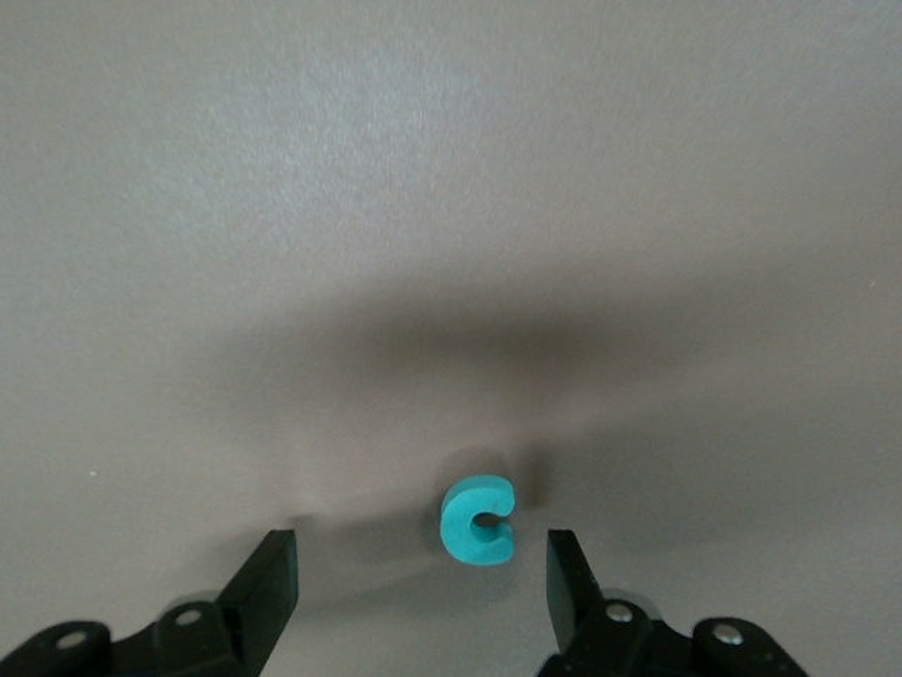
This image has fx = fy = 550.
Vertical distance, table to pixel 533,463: 0.0 inches
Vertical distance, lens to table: 5.9 inches
